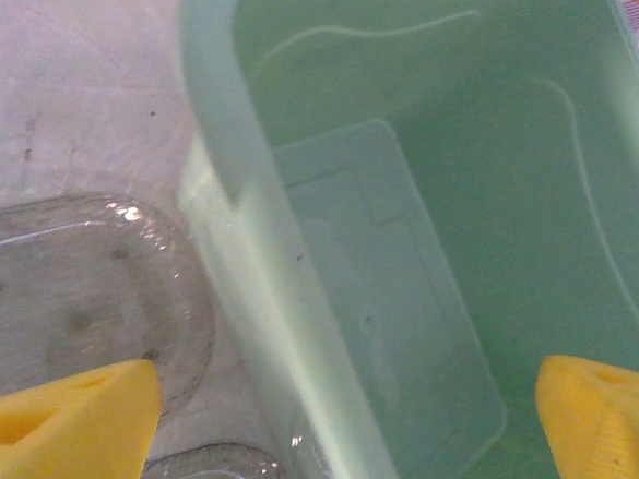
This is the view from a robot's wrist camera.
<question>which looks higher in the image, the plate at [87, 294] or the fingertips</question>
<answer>the plate at [87, 294]</answer>
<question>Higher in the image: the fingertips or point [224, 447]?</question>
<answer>the fingertips</answer>
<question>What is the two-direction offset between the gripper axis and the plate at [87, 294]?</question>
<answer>left by 0.153 metres; down by 0.079 metres</answer>
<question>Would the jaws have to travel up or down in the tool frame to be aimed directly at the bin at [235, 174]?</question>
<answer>up</answer>
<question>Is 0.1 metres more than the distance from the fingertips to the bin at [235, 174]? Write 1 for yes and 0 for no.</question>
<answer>1</answer>
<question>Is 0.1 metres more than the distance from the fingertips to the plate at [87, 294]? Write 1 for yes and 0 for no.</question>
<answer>0</answer>
